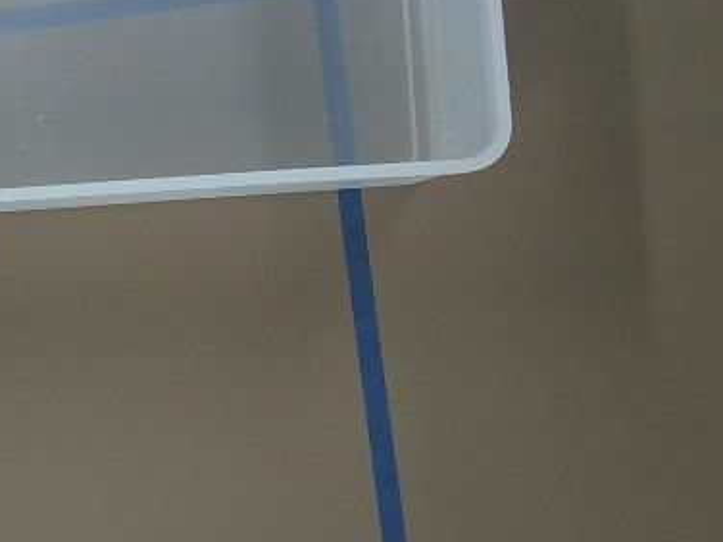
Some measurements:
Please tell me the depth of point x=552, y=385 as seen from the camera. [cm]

39.8cm

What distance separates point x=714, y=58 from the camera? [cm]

40.8cm

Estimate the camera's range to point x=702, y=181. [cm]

40.5cm

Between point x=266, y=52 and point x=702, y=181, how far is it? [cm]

19.8cm

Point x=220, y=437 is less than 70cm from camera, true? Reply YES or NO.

YES

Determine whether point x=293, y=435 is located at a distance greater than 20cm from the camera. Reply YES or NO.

YES

